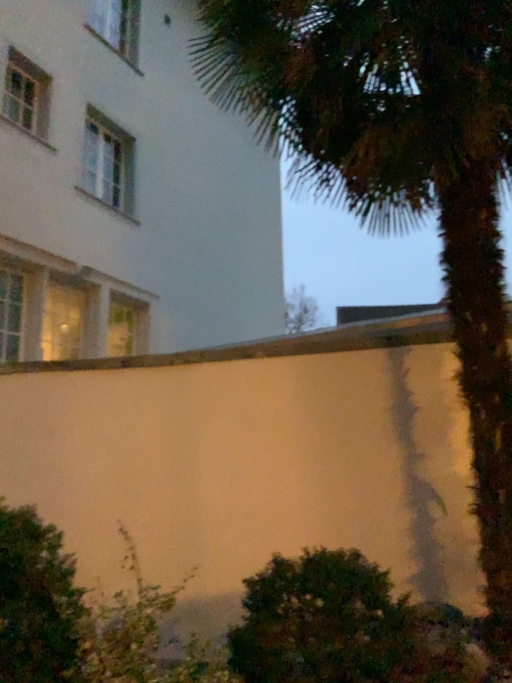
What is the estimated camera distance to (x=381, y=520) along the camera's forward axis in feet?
12.5

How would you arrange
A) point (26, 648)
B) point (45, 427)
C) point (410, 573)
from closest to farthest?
point (26, 648)
point (410, 573)
point (45, 427)

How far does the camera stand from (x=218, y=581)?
12.9 ft

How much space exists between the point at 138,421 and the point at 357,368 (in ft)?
5.76

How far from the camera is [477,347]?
10.6 ft

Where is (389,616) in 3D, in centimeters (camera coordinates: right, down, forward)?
(56, 117, 237)

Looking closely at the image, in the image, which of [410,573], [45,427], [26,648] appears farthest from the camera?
[45,427]

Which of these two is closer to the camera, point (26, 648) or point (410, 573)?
point (26, 648)

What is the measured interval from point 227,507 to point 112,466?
3.23ft

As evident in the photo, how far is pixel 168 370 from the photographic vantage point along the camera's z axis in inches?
178

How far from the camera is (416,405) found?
3.96 metres

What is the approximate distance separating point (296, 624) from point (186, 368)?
2420 millimetres

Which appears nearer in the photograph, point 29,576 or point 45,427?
point 29,576

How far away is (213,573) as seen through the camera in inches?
155

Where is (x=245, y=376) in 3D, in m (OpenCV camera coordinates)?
(-0.07, 0.32, 4.35)

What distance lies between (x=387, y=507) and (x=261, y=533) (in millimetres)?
887

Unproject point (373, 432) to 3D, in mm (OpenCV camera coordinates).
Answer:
(828, 685, 4000)

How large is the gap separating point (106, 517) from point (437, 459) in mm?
2449

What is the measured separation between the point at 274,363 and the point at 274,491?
0.93 metres

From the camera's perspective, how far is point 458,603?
3.53 metres

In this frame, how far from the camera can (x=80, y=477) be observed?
448 centimetres

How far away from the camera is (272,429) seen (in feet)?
13.8
